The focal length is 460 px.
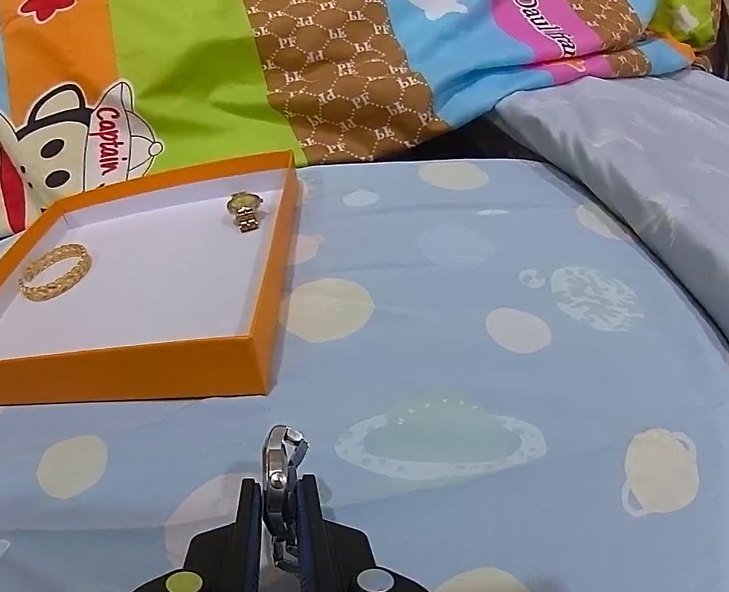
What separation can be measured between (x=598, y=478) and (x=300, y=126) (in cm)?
40.6

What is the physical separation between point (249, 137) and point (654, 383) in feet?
1.339

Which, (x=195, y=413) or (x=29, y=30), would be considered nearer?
(x=195, y=413)

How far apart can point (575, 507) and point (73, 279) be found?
309mm

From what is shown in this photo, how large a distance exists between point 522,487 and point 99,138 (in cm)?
49.2

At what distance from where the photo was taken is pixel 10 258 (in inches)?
10.28

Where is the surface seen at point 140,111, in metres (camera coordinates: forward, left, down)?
(0.418, 0.222, -0.205)

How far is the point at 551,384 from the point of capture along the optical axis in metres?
0.174

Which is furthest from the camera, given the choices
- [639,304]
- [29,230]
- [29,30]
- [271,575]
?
[29,30]

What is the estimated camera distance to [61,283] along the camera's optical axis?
25.8cm

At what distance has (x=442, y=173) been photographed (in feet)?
1.118

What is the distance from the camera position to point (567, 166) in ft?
1.040

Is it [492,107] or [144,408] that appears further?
[492,107]

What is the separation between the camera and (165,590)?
5.6 cm

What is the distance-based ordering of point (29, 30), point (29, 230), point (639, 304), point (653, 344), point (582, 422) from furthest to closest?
point (29, 30) > point (29, 230) > point (639, 304) > point (653, 344) > point (582, 422)

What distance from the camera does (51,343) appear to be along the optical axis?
220 mm

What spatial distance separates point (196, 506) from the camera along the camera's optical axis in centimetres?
13.9

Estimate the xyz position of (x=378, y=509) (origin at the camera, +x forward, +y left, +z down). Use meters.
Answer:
(0.138, -0.006, 0.068)

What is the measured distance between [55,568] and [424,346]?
0.570 ft

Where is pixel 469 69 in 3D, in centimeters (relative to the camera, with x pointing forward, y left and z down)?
(39.7, -10.7, -21.8)

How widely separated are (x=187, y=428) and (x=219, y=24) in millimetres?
424

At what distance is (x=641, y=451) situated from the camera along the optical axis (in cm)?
14.6

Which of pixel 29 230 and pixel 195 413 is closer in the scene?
pixel 195 413
